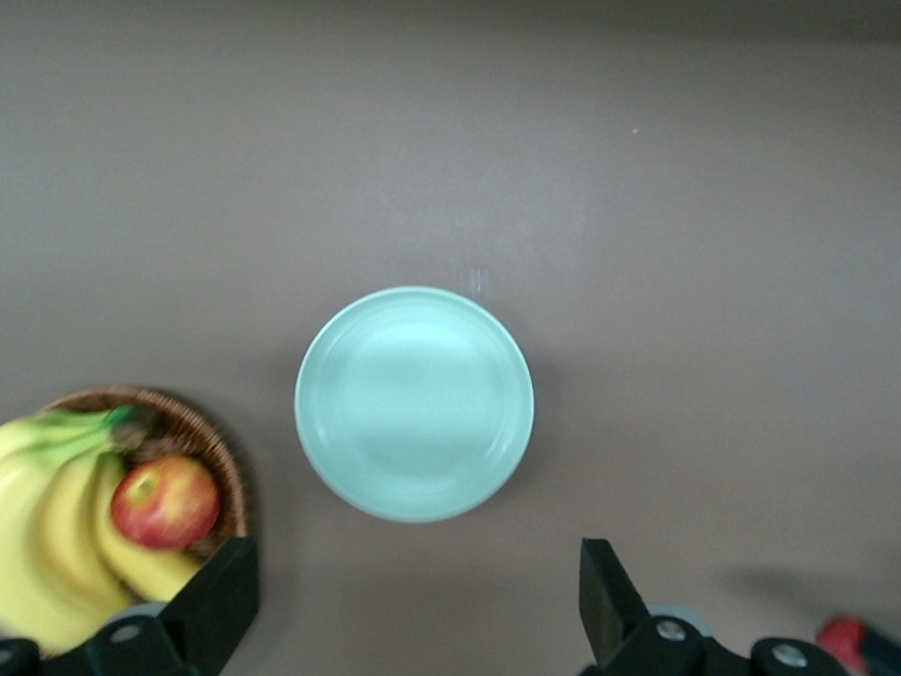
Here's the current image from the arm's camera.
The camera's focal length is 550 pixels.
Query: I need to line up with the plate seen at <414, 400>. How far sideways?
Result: 1.0 inches to the left
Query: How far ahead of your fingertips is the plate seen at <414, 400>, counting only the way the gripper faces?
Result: 12.2 inches
